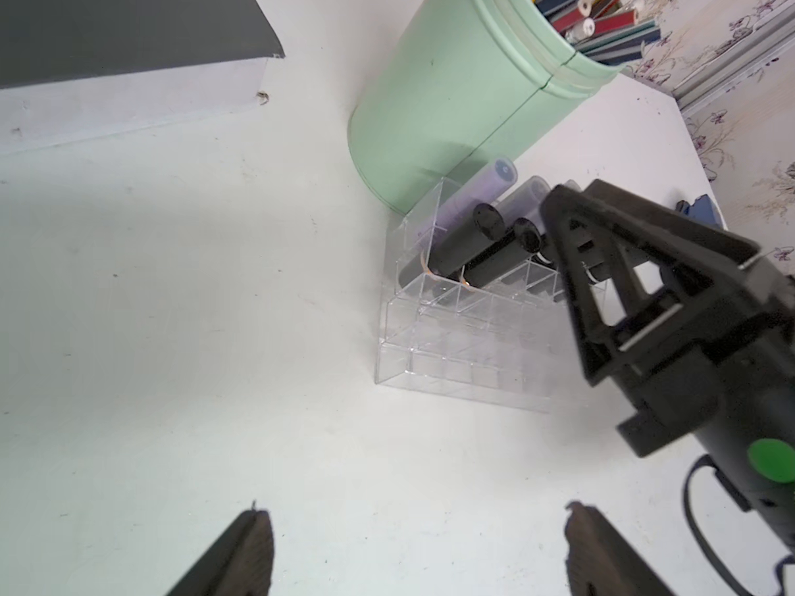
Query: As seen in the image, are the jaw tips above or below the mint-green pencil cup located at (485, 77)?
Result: In the image, the jaw tips are below the mint-green pencil cup located at (485, 77).
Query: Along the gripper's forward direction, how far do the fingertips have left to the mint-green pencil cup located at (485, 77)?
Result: The mint-green pencil cup located at (485, 77): 17.2 centimeters.
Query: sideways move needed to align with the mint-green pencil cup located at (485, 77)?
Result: My estimate is 3.1 centimeters right.
